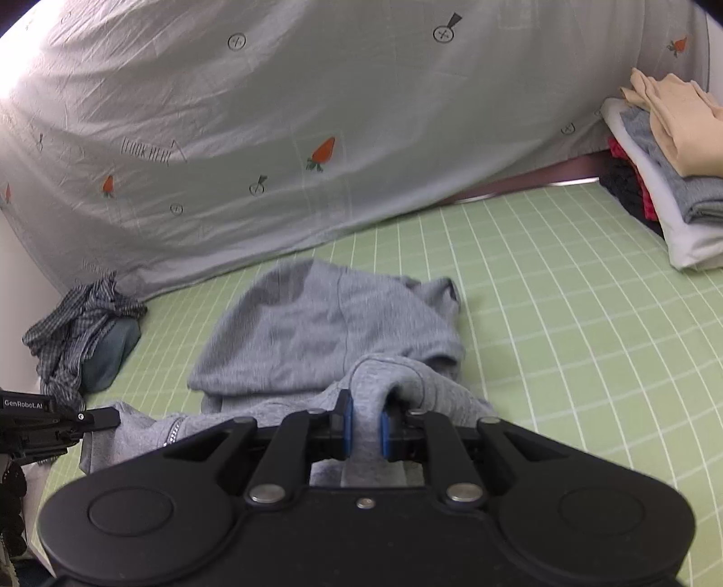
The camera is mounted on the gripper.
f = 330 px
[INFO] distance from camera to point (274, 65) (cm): 36.9
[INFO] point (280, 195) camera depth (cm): 56.3
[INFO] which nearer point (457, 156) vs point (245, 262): point (457, 156)
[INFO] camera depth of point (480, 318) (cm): 35.6
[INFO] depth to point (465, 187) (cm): 52.0
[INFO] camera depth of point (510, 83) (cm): 38.0
